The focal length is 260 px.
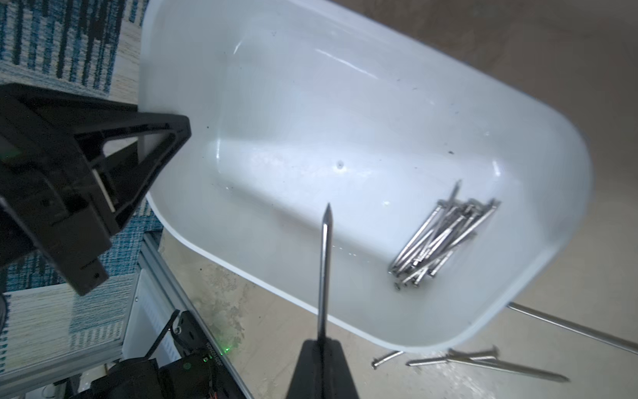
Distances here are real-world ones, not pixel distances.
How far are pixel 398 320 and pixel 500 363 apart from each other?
8.0 centimetres

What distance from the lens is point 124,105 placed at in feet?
0.50

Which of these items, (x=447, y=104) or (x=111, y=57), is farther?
(x=111, y=57)

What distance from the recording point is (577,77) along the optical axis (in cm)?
17.3

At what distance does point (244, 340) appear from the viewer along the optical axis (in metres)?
0.37

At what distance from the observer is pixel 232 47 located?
0.19 m

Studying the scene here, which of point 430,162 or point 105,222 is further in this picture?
point 430,162

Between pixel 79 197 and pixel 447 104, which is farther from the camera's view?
pixel 447 104

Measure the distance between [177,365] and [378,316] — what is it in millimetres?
331

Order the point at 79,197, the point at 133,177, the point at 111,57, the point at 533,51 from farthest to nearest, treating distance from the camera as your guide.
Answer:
the point at 111,57 > the point at 533,51 > the point at 133,177 > the point at 79,197

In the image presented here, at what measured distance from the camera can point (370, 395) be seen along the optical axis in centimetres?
25.2

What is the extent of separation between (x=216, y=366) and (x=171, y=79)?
0.39 m

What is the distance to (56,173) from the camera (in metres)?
0.10

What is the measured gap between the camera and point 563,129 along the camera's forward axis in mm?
118

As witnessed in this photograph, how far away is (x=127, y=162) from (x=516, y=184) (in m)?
0.26

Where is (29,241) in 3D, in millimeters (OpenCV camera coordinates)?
(-127, 17, 114)

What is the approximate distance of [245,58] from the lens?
0.19 meters

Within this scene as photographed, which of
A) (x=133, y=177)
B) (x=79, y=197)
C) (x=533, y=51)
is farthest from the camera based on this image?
(x=533, y=51)

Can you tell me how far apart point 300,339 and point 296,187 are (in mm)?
185

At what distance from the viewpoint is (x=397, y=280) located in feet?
0.76

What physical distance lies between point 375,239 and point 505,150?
114 millimetres

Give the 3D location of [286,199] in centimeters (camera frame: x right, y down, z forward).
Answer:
(-2.9, 0.0, 23.4)

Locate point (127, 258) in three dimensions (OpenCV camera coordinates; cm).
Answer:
(-42.1, 12.1, 56.9)
